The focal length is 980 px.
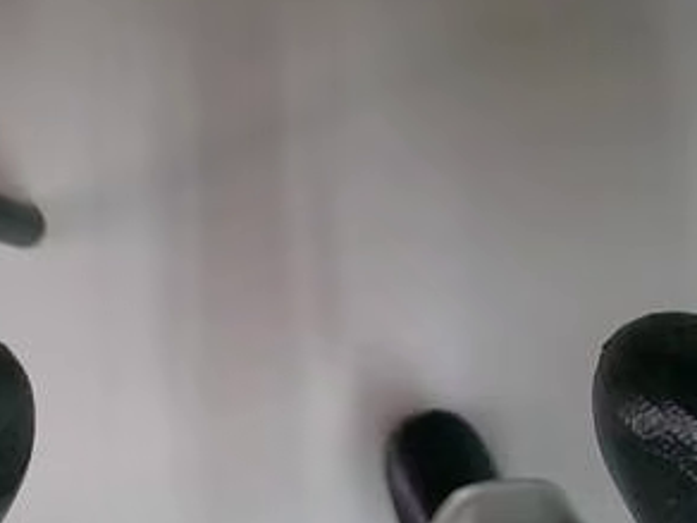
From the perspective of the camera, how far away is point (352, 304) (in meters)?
0.68

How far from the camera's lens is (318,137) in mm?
690

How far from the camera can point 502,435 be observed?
0.67m

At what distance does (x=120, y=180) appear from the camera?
68.8cm

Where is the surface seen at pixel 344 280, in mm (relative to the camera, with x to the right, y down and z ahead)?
(-3, 13, 679)

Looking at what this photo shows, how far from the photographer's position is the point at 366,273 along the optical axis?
0.68m

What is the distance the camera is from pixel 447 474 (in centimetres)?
63.2

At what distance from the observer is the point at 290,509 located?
26.24 inches

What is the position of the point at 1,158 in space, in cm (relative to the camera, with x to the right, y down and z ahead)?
(-25.5, -7.6, 69.0)

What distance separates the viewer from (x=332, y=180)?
687 mm

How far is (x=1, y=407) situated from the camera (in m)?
0.09
